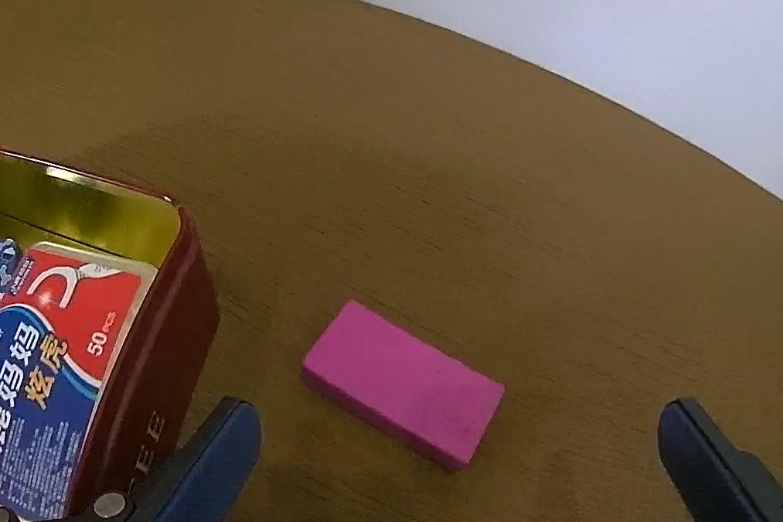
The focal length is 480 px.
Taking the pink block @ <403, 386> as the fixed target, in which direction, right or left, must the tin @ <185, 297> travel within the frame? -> right
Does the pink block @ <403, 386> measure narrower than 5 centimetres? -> yes
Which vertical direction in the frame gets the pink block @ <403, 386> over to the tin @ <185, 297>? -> up
